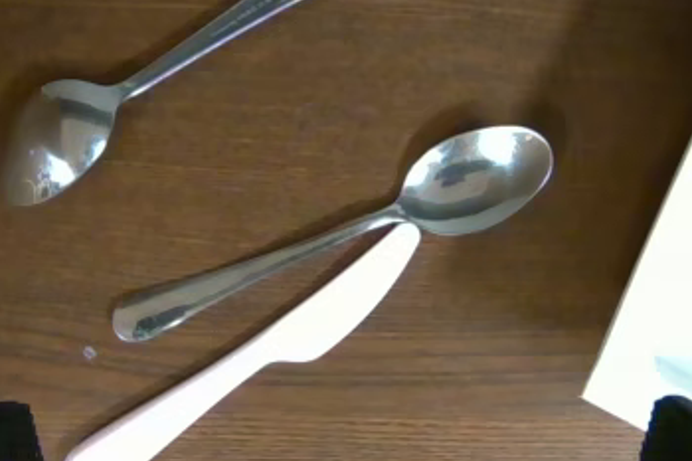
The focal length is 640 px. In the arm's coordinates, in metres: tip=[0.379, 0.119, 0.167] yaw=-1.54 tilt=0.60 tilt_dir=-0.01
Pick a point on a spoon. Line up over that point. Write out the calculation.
Spoon: pixel (483, 173)
Spot straight below the gripper: (333, 345)
Offset right in the image ≈ 0.064 m
Offset up in the image ≈ 0.074 m
Image right, in the arm's axes = (cos(yaw), sin(yaw)) = (cos(-1.54), sin(-1.54)) = (0.031, -1.000)
Image up, in the arm's axes = (-sin(yaw), cos(yaw)) = (1.000, 0.031)
Move = offset right × image right + offset up × image up = 0.064 × (0.031, -1.000) + 0.074 × (1.000, 0.031) = (0.076, -0.062) m
Goal = tip + move = (0.379, 0.119) + (0.076, -0.062) = (0.455, 0.057) m
Length of the move = √(0.076² + (-0.062)²) = 0.098 m
Lined up to begin with (within 0.02 m)? 0.098 ≥ 0.02, so no
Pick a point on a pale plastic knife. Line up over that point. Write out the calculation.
Pale plastic knife: pixel (113, 454)
Spot straight below the gripper: (333, 345)
Offset right in the image ≈ -0.090 m
Offset up in the image ≈ -0.044 m
Image right, in the arm's axes = (cos(yaw), sin(yaw)) = (cos(-1.54), sin(-1.54)) = (0.031, -1.000)
Image up, in the arm's axes = (-sin(yaw), cos(yaw)) = (1.000, 0.031)
Move = offset right × image right + offset up × image up = -0.090 × (0.031, -1.000) + (-0.044) × (1.000, 0.031) = (-0.047, 0.089) m
Goal = tip + move = (0.379, 0.119) + (-0.047, 0.089) = (0.332, 0.208) m
Length of the move = √((-0.047)² + 0.089²) = 0.101 m
Lined up to begin with (within 0.02 m)? 0.101 ≥ 0.02, so no
